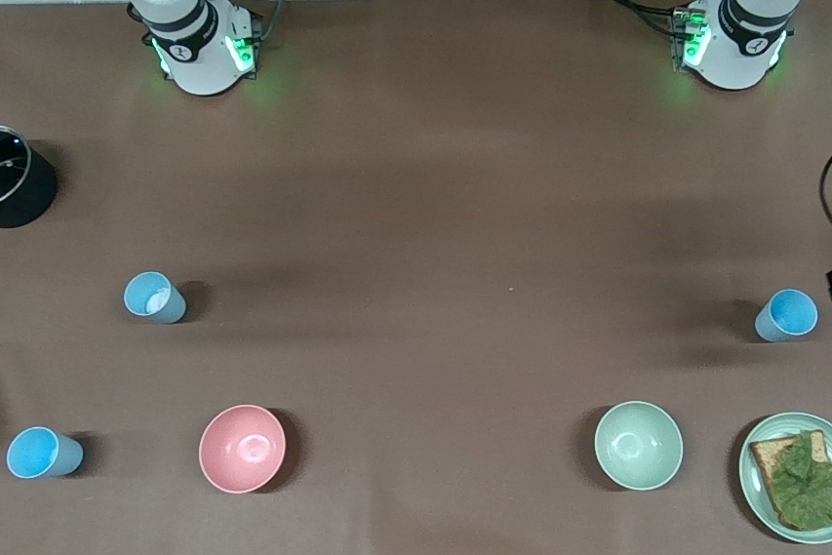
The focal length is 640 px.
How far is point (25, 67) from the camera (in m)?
1.312
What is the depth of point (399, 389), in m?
1.066
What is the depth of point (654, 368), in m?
1.062
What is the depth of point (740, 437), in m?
1.024
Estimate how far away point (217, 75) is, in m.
1.251
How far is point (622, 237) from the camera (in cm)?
115.1
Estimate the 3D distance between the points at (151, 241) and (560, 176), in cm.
76.0
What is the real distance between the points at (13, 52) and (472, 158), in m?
0.980
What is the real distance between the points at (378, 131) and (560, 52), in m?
0.399
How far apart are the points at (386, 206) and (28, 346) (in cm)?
66.2
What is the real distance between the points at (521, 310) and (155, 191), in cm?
72.1
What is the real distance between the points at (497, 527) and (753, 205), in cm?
72.5
